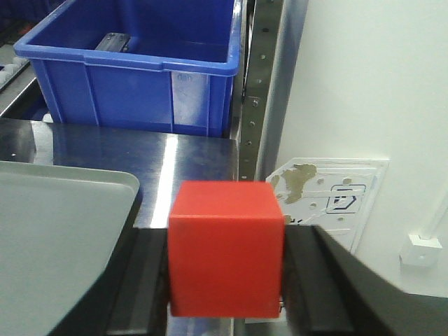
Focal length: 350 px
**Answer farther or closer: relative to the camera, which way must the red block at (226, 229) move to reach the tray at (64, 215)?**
farther

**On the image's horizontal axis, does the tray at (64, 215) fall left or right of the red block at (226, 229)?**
left

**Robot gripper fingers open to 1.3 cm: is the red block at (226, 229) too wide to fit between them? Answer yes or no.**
yes

